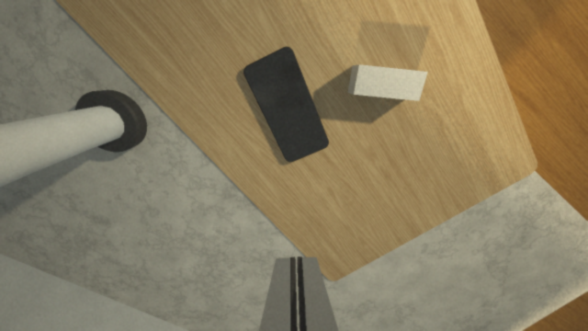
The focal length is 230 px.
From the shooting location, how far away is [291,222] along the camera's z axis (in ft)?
1.384

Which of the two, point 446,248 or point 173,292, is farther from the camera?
point 173,292

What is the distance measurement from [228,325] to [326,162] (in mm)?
458

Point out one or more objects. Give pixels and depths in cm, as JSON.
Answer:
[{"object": "phone", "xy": [287, 104], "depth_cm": 33.4}, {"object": "block", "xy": [387, 82], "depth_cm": 29.9}]

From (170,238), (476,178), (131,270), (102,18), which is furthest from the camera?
(131,270)

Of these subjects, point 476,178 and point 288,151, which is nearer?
point 288,151

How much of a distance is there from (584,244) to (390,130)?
490 millimetres

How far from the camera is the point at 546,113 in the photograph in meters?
1.112

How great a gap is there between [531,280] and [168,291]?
0.785 metres

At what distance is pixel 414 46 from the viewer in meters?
0.315

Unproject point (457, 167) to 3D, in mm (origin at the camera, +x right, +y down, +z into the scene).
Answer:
(279, 4, 385)

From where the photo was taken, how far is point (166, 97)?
0.336 metres

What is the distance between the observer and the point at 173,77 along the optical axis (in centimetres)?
32.5

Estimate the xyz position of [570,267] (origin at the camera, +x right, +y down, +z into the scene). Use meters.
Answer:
(0.582, 0.214, 0.477)

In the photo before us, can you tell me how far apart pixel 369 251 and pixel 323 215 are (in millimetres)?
129

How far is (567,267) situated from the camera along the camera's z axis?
47.7 cm

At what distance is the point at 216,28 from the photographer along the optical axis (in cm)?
30.3

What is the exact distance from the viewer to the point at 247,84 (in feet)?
1.083
